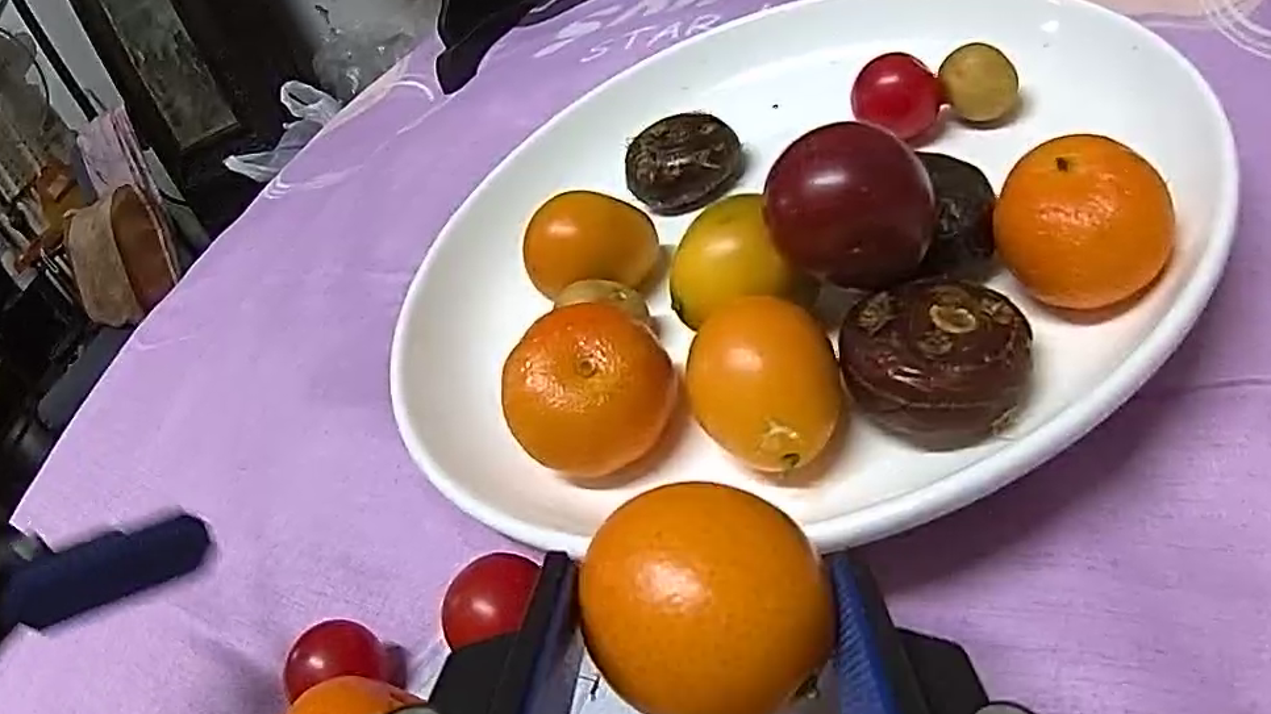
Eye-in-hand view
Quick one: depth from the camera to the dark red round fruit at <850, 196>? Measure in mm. Depth: 168 mm.
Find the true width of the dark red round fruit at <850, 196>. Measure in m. About 0.038 m across.
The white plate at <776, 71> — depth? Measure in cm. Looks like 31.5 cm.
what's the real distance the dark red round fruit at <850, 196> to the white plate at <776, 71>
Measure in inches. The distance is about 6.7 in.
